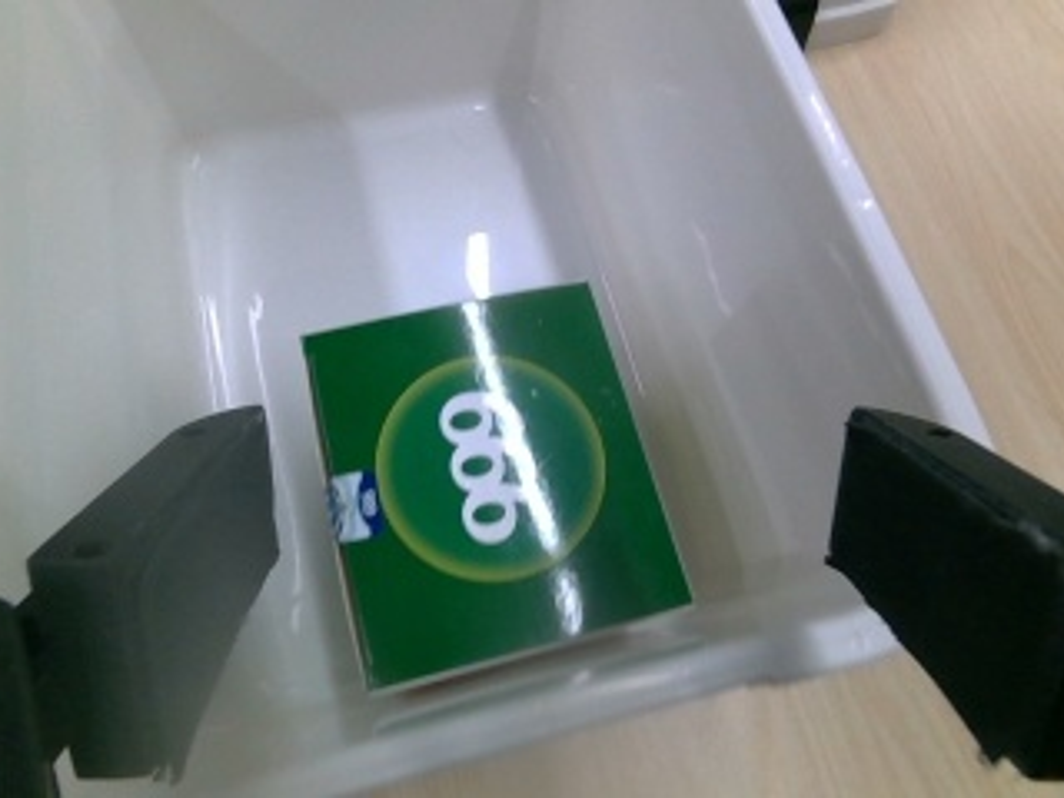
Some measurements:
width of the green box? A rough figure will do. 73 mm
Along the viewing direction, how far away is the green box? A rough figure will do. 163 mm
